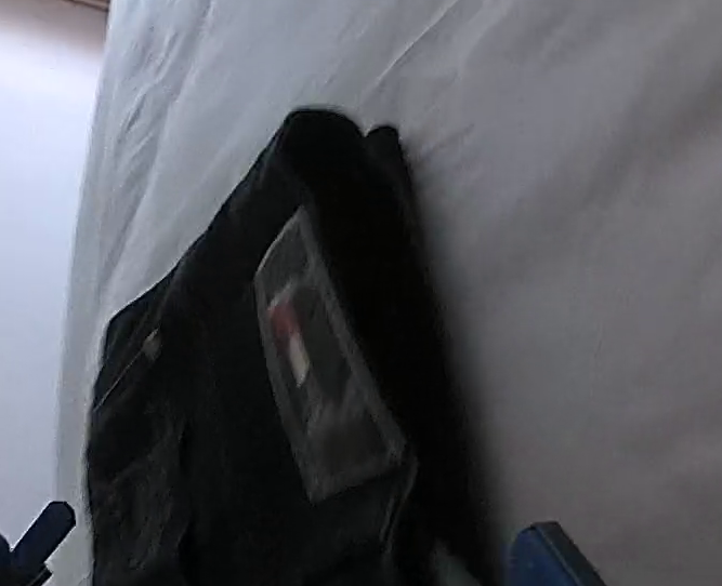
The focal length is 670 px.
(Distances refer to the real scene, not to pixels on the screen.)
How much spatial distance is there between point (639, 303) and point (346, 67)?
23.3 cm

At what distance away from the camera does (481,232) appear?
0.223 meters

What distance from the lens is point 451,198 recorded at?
0.239 metres

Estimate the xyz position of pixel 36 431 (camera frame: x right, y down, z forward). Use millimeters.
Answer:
(-736, 316, 1374)

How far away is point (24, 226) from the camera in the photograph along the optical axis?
5.419ft

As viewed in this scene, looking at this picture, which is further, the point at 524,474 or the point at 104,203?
the point at 104,203

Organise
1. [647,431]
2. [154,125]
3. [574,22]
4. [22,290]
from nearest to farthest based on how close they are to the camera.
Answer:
[647,431], [574,22], [154,125], [22,290]

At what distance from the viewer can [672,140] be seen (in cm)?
17.0

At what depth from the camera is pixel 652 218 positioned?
0.170m

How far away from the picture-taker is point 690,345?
15.1 cm

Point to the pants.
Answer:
[291, 458]

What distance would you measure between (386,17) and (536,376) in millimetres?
215

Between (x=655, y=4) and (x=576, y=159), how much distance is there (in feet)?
0.194

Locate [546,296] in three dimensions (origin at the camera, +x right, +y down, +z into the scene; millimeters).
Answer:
(56, 1, 195)

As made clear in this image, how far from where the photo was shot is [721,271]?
148 mm

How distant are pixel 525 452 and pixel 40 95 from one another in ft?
7.156

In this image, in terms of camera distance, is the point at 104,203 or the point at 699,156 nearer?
the point at 699,156

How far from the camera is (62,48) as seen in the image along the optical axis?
6.964ft
